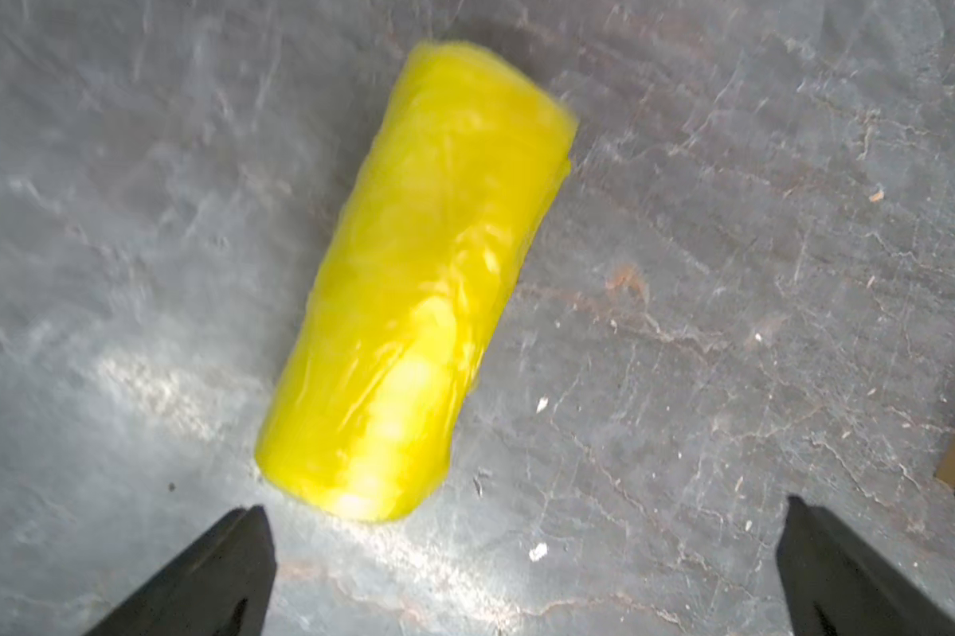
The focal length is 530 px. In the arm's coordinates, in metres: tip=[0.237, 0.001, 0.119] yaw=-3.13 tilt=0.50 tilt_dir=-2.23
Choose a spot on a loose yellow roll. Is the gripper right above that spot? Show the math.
Loose yellow roll: pixel (420, 284)
Going straight down, the gripper lands at: (443, 402)
Offset right in the image ≈ -0.007 m
Offset up in the image ≈ 0.033 m
Image right, in the arm's axes = (cos(yaw), sin(yaw)) = (cos(-3.13), sin(-3.13)) = (-1.000, -0.012)
Image up, in the arm's axes = (-sin(yaw), cos(yaw)) = (0.012, -1.000)
Move = offset right × image right + offset up × image up = -0.007 × (-1.000, -0.012) + 0.033 × (0.012, -1.000) = (0.007, -0.033) m
Goal = tip + move = (0.237, 0.001) + (0.007, -0.033) = (0.244, -0.032) m
Distance to move = √(0.007² + (-0.033)²) = 0.034 m
Lined up (within 0.02 m)? 0.034 ≥ 0.02, so no
